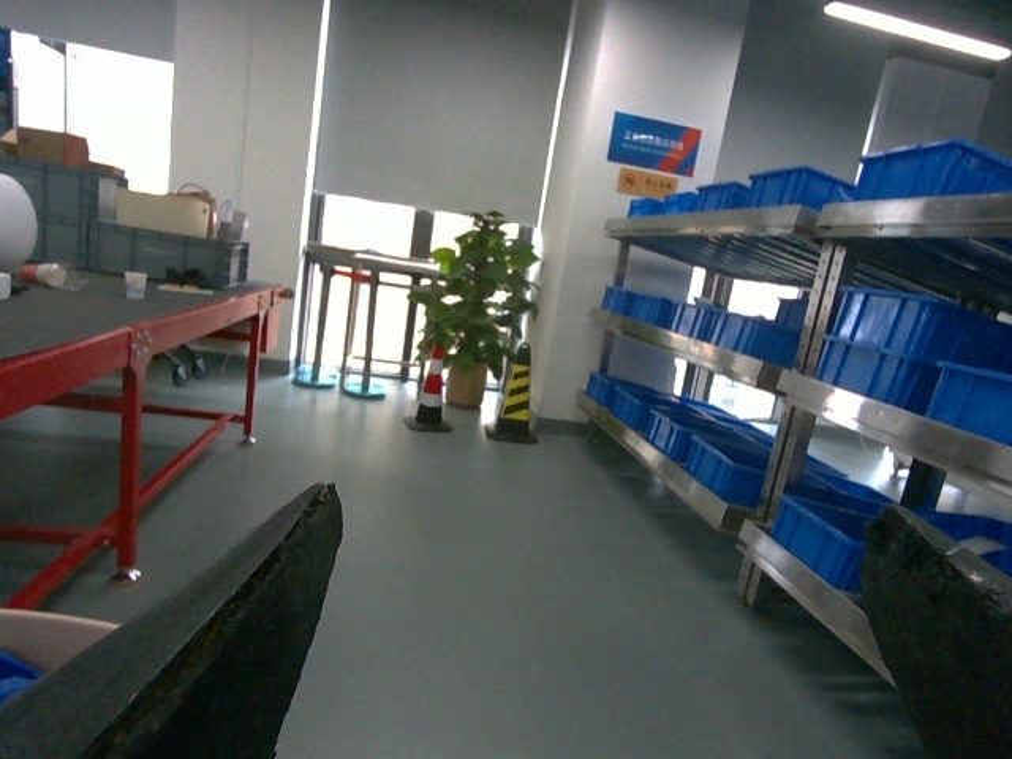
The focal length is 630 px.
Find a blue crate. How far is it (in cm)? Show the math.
Position in the image: (954, 166)
Opposite edges: (931, 142), (934, 194)
Span in the image = √((934 − 931)² + (194 − 142)²) = 52 px
Physical span ≈ 14.3 cm
Distance = focal length × physical span / span in the image = 630 × 14.3 / 52 = 173.2 cm
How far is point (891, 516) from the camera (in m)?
0.094
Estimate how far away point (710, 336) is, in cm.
272.9
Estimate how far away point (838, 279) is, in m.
2.165
